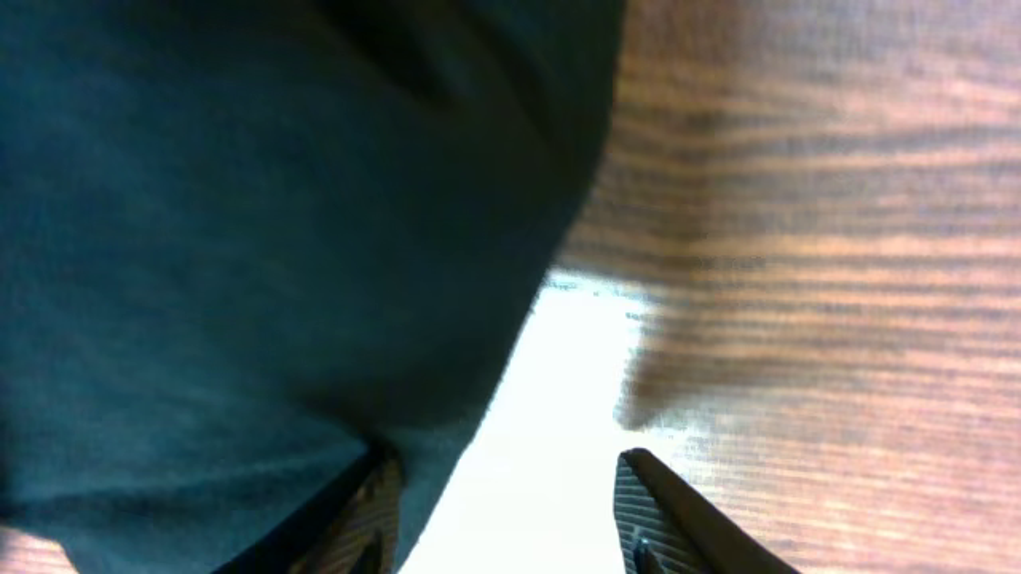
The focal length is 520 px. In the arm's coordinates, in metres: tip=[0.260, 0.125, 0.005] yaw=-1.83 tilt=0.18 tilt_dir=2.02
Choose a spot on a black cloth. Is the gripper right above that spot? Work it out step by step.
Black cloth: pixel (295, 166)
Spot straight below the gripper: (515, 415)
Error right in the picture ≈ -0.035 m
Error up in the picture ≈ 0.053 m
Picture right, in the arm's axes = (cos(yaw), sin(yaw)) = (cos(-1.83), sin(-1.83)) = (-0.256, -0.967)
Picture up, in the arm's axes = (-sin(yaw), cos(yaw)) = (0.967, -0.256)
Move = error right × picture right + error up × picture up = -0.035 × (-0.256, -0.967) + 0.053 × (0.967, -0.256) = (0.060, 0.020) m
New position = tip + move = (0.260, 0.125) + (0.060, 0.020) = (0.320, 0.145) m
Distance to move = √(0.060² + 0.020²) = 0.063 m
Lined up (within 0.02 m)? 0.063 ≥ 0.02, so no
